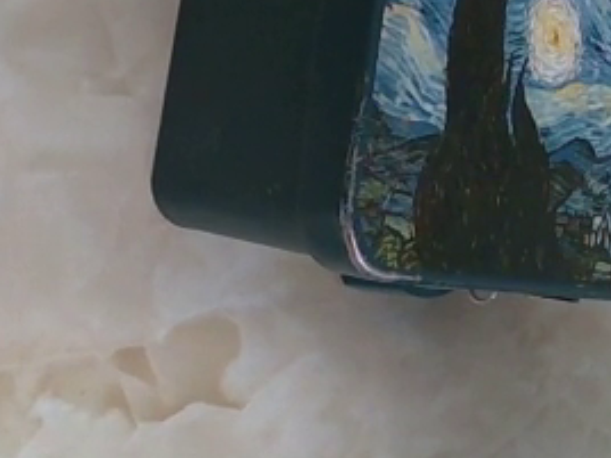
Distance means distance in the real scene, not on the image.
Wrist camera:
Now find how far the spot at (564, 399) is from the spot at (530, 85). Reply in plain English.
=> Looks like 19.7 centimetres.
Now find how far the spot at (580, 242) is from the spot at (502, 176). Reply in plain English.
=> Looks like 3.7 centimetres.
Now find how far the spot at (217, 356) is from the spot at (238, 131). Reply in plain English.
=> Looks like 7.5 centimetres.
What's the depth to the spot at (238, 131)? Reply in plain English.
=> Looks like 20.3 centimetres.
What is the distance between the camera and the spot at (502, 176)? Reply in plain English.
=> Maybe 20.4 centimetres.
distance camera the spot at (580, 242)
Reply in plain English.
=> I'd estimate 22.8 centimetres.
